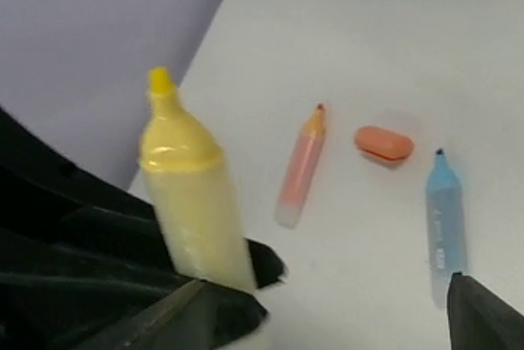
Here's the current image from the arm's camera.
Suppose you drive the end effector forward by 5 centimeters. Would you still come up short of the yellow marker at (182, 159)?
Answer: no
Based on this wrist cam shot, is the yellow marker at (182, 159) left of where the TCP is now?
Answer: yes
